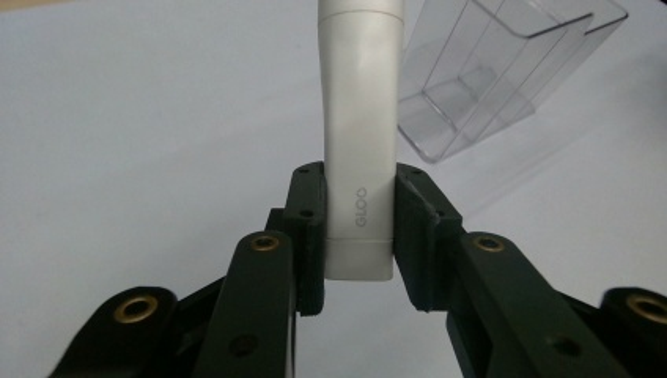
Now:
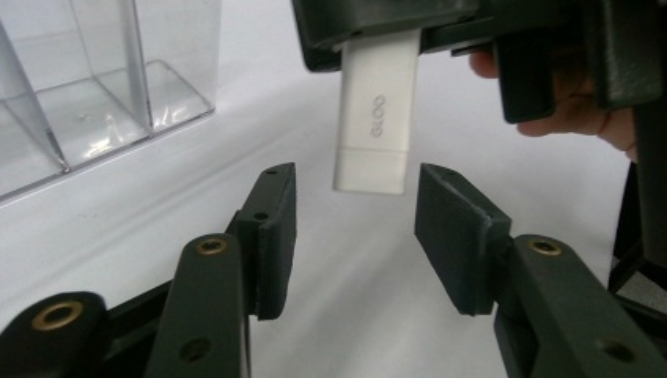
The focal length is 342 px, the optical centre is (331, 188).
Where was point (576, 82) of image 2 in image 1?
out of view
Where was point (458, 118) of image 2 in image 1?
out of view
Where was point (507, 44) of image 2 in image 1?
out of view
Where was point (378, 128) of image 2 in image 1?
moved
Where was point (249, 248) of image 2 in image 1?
on the gripper
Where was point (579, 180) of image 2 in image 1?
out of view
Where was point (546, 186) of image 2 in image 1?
out of view
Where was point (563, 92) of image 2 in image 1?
out of view
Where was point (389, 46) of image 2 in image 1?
out of view
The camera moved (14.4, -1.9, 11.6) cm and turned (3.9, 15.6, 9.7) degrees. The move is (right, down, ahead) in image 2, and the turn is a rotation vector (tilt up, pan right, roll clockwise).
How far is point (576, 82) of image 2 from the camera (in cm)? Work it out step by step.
In image 1: out of view, so can't triangulate
Estimated depth ≈ 12.4 cm
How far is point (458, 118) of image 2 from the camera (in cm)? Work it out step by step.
In image 1: out of view, so can't triangulate
Estimated depth ≈ 28.5 cm
